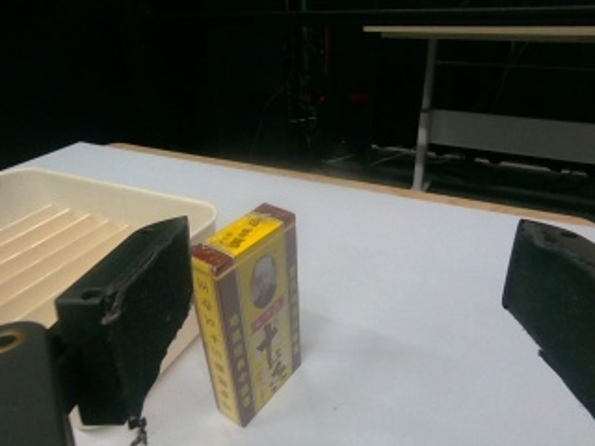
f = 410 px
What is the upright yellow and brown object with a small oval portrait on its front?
A small cardboard box
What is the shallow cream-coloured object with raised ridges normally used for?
It is normally used for holding or carrying small items.
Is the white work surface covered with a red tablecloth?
No, it isn't.
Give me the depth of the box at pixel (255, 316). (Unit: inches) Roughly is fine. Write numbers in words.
eight inches
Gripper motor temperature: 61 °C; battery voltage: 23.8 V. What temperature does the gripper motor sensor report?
The gripper motor sensor reports 61 °C.
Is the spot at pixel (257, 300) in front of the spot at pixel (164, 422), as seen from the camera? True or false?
true
